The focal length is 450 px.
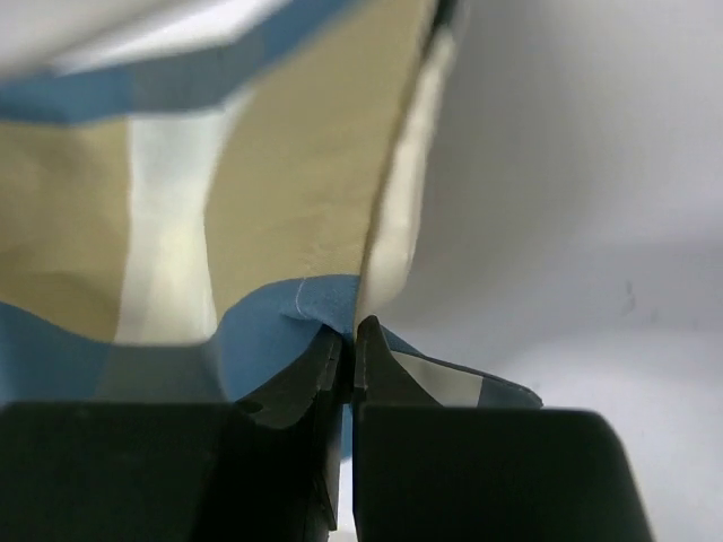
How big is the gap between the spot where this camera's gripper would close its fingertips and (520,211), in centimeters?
19.4

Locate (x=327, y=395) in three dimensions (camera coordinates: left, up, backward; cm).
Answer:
(0.8, -2.4, -8.2)

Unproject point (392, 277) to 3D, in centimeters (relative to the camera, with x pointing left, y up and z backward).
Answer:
(-0.8, -0.4, -16.7)

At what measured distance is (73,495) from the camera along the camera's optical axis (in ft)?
0.098

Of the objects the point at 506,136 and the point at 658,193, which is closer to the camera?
the point at 658,193

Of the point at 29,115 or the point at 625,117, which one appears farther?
the point at 29,115

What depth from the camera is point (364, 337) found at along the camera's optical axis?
0.393 ft

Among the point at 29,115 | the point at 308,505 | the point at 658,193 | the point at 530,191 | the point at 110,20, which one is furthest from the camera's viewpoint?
the point at 110,20

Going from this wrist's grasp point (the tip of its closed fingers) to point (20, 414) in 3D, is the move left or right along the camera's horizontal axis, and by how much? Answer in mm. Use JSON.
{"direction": "left", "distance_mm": 21}

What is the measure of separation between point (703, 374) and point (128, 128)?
50.3 centimetres

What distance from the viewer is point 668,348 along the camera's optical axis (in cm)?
26.6

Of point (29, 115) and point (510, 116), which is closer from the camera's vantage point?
point (510, 116)

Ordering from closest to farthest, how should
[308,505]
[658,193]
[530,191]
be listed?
[308,505], [658,193], [530,191]

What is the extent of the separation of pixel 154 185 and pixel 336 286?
1.144 feet

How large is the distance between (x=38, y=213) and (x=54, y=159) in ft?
0.189

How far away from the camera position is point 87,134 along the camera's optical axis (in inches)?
16.57

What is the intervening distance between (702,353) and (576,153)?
0.142 metres

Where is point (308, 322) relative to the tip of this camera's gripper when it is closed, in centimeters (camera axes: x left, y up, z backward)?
(1.5, 0.1, -0.1)

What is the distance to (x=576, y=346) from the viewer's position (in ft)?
0.951

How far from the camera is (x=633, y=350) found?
275mm

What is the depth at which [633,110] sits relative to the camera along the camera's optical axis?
0.873 feet

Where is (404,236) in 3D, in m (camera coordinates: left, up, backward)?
(-0.013, 0.012, -0.172)

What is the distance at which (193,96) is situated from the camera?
414 mm

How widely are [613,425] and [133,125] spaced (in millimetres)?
475

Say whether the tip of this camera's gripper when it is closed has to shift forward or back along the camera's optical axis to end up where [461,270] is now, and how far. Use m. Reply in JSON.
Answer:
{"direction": "forward", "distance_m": 0.174}

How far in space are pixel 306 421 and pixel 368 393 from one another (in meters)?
0.021

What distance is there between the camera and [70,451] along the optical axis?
3.2 centimetres
